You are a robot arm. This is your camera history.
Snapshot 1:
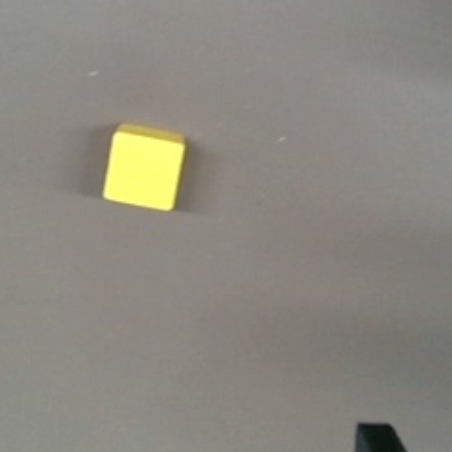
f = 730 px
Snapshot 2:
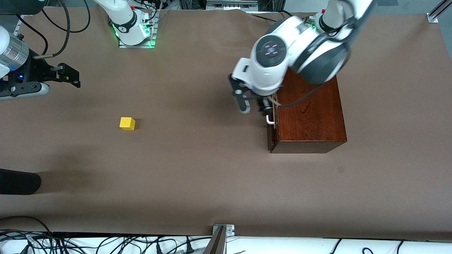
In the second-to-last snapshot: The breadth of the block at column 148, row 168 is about 5.4 centimetres.
